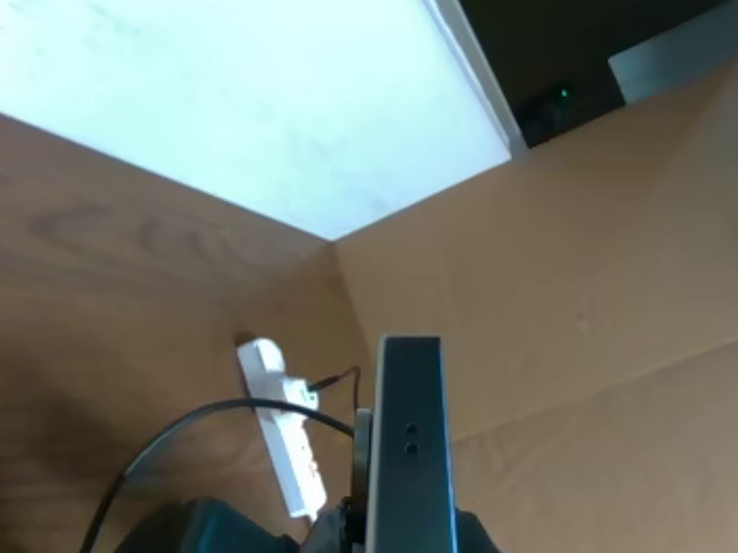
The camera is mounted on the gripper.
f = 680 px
**Question:** How far away does the surface at [288, 352] sit from the point where this was shot? Measure in centimetres. Answer in a sentence.
**Answer:** It's 93.3 cm away.

**Question:** The surface at [521, 160] and the phone at [411, 411]: distance? Measure in centimetres. Tell me briefly.
**Answer:** Close to 109.9 cm.

**Question:** So is the phone at [411, 411] further from the camera than 5 cm, would you say?
**Answer:** yes

**Question:** How far off is the surface at [521, 160] from whoever took this picture? Measure in centimetres. Tell me briefly.
**Answer:** Maybe 114.5 cm.

**Question:** please estimate depth for the surface at [669, 38]
Measure in centimetres. Tell me briefly.
**Answer:** Around 106.8 cm.

**Question:** From the camera, how far is the surface at [695, 187]? Measure in centimetres. Tell me briefly.
**Answer:** 102.6 cm from the camera.

